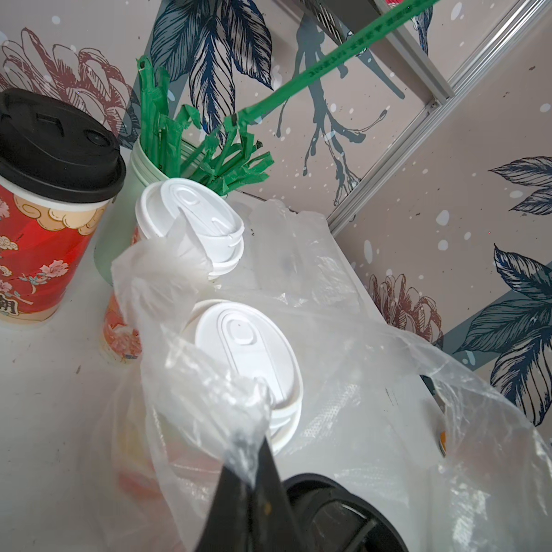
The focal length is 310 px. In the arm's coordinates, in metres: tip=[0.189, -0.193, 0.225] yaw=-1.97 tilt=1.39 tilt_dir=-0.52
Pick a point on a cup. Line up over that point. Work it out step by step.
Cup: pixel (52, 165)
Going straight down, the gripper lands: below the picture
Offset right in the picture ~ -0.110 m
Offset up in the picture ~ 0.136 m
Picture right, in the arm's axes = (cos(yaw), sin(yaw)) = (cos(-1.97), sin(-1.97)) = (-0.389, -0.921)
Picture up, in the arm's axes = (-sin(yaw), cos(yaw)) = (0.921, -0.389)
Move = offset right * picture right + offset up * picture up = -0.110 * (-0.389, -0.921) + 0.136 * (0.921, -0.389) = (0.168, 0.048) m
New position = tip + move = (0.189, -0.193) + (0.168, 0.048) = (0.357, -0.145) m
Distance to move = sqrt(0.168**2 + 0.048**2) = 0.175 m
Lined up before moving (within 0.02 m)? 0.175 >= 0.02, so no
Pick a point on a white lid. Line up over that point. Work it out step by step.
White lid: pixel (172, 196)
Going straight down, the gripper lands: below the picture
Offset right in the picture ~ -0.041 m
Offset up in the picture ~ 0.165 m
Picture right, in the arm's axes = (cos(yaw), sin(yaw)) = (cos(-1.97), sin(-1.97)) = (-0.389, -0.921)
Picture up, in the arm's axes = (-sin(yaw), cos(yaw)) = (0.921, -0.389)
Move = offset right * picture right + offset up * picture up = -0.041 * (-0.389, -0.921) + 0.165 * (0.921, -0.389) = (0.168, -0.026) m
New position = tip + move = (0.189, -0.193) + (0.168, -0.026) = (0.357, -0.219) m
Distance to move = sqrt(0.168**2 + (-0.026)**2) = 0.170 m
Lined up before moving (within 0.02 m)? 0.170 >= 0.02, so no
